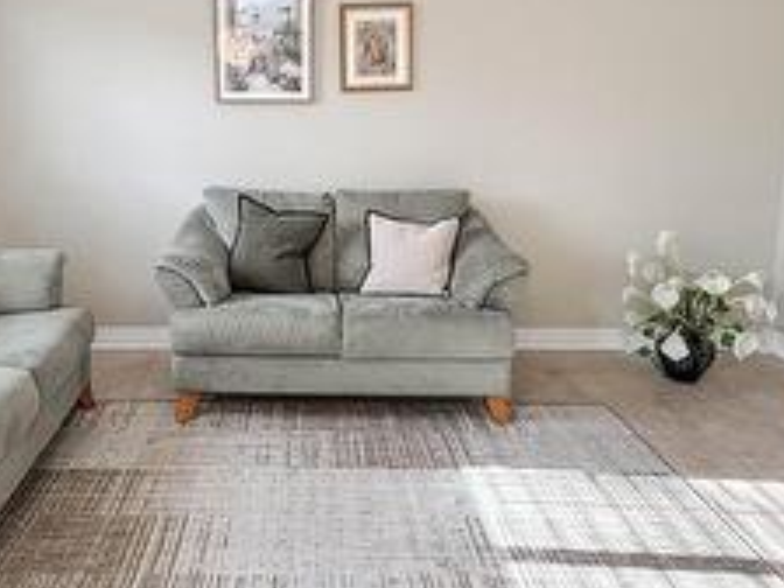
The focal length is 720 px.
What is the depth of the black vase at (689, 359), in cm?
338.5
